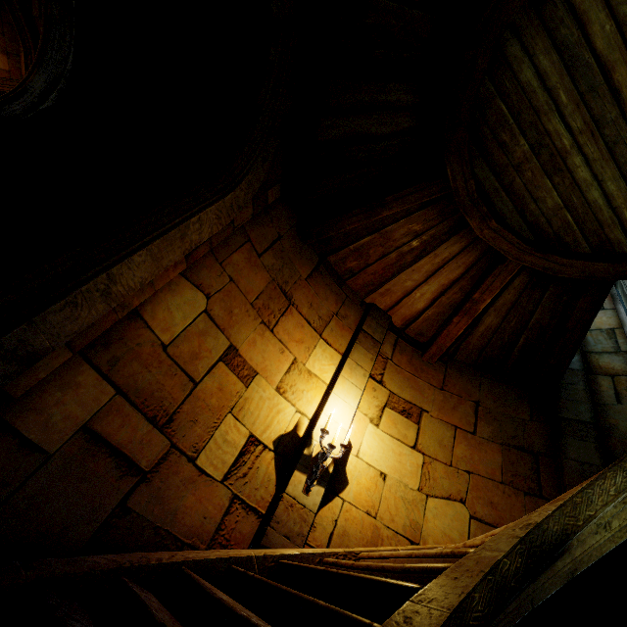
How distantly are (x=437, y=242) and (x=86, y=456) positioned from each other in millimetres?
5044

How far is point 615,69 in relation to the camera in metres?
2.90

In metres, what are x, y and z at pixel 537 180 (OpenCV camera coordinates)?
(2.62, -1.55, 3.67)

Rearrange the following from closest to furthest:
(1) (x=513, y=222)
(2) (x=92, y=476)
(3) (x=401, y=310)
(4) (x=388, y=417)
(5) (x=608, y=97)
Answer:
(2) (x=92, y=476) < (5) (x=608, y=97) < (1) (x=513, y=222) < (4) (x=388, y=417) < (3) (x=401, y=310)

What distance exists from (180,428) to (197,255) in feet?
6.40

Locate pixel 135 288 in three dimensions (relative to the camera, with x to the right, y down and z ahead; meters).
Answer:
(-1.67, -0.23, 2.94)

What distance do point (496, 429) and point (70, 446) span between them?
5.72m

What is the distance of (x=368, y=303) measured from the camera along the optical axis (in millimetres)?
6250

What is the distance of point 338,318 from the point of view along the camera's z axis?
18.5 feet

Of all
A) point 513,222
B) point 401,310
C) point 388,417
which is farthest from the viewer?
point 401,310

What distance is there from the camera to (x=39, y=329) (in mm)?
2254

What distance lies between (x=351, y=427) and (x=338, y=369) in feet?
3.24

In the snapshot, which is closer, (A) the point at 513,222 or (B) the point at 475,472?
(A) the point at 513,222

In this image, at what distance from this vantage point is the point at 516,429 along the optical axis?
516cm

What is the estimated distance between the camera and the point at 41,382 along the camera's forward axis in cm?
248

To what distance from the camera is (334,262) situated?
5.96 m

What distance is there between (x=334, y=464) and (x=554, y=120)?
186 inches

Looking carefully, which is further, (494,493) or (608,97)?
(494,493)

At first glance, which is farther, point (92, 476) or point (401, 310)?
point (401, 310)

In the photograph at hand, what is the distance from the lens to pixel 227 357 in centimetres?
395

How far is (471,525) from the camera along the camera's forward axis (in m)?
4.20

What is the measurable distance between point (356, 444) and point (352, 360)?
1.29 meters

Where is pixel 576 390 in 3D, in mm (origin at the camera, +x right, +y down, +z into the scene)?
(4494, 1314, 5355)
